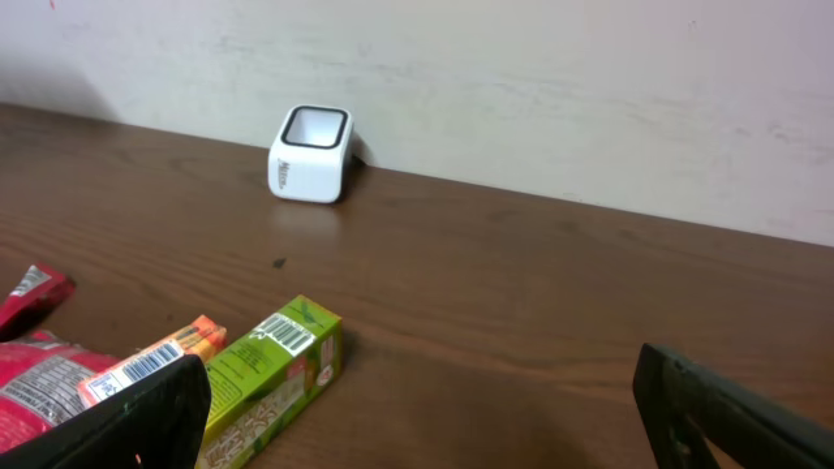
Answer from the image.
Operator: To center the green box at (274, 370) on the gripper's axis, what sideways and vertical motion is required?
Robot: The gripper should go 7.5 centimetres to the left and 9.0 centimetres down.
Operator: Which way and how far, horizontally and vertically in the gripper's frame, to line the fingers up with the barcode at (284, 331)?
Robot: To center the barcode at (284, 331) on the tool axis, the gripper moves 7.7 centimetres to the left and 8.6 centimetres down.
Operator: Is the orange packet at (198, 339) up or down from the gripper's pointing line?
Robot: You'd move down.
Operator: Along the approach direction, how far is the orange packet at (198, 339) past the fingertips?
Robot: The orange packet at (198, 339) is 12.2 centimetres ahead.
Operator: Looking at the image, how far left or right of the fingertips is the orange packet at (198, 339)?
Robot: Maybe 12.4 centimetres to the left.
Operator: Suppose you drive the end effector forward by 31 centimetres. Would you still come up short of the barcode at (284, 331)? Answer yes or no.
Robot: no
